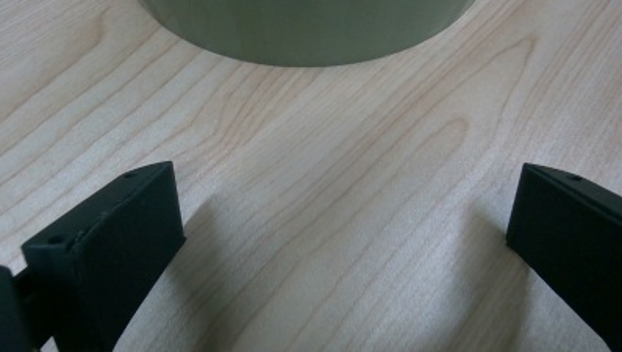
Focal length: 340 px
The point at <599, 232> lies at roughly 6.2 centimeters from the camera.
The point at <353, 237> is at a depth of 9.6 centimeters.
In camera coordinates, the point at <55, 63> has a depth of 12.3 centimeters.
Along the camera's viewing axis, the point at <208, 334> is 8.7 centimeters out.
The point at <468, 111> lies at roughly 11.2 centimeters from the camera.
